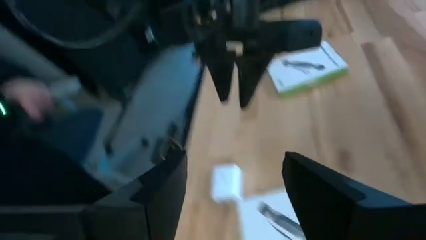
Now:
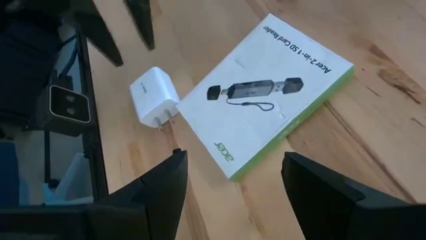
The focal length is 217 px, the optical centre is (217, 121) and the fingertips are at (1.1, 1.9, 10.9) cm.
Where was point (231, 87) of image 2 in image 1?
[279, 216]
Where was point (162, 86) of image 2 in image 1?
[233, 184]
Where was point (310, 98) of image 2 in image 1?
out of view
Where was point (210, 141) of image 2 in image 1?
out of view
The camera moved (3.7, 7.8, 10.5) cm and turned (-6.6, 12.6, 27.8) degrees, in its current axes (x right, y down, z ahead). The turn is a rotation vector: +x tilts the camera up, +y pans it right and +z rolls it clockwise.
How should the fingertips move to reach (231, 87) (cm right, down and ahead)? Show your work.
Match in image 1: (279, 216)
Lens distortion: small
With the camera's turn undone = (279, 216) rotated by (6.6, -12.6, -27.8) degrees = (258, 159)
Shift in y = 159 − 87 = 72 px
Pixels from centre = 159 − 121 = 38 px
Depth = (focal length × move down − pixels from centre × move ahead) / shift = (217 × 7.8 − 38 × 10.5) / 72 = (1692.6 − 399) / 72 = 1293.6 / 72 = 18.0 cm
Right of the camera = (x − centre x) × depth / focal length = (231 − 217) × 18.0 / 217 = 1.2 cm
Down from the camera = (y − centre y) × depth / focal length = (87 − 121) × 18.0 / 217 = -2.8 cm
Offset = (right, down, depth) − fingertips = (1.2, -2.8, 18.0) − (1.1, 1.9, 10.9) = (0.1, -4.7, 7.1) cm
Between the fingers? no
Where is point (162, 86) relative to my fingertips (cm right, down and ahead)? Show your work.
Match in image 1: (233, 184)
Lens distortion: small
With the camera's turn undone = (233, 184) rotated by (6.6, -12.6, -27.8) degrees = (208, 155)
Shift in y = 155 − 86 = 69 px
Pixels from centre = 155 − 121 = 34 px
Depth = (focal length × move down − pixels from centre × move ahead) / shift = (217 × 7.8 − 34 × 10.5) / 69 = (1692.6 − 357) / 69 = 1335.6 / 69 = 19.4 cm
Right of the camera = (x − centre x) × depth / focal length = (162 − 217) × 19.4 / 217 = -4.9 cm
Down from the camera = (y − centre y) × depth / focal length = (86 − 121) × 19.4 / 217 = -3.1 cm
Offset = (right, down, depth) − fingertips = (-4.9, -3.1, 19.4) − (1.1, 1.9, 10.9) = (-6.0, -5.0, 8.5) cm
Between the fingers? no
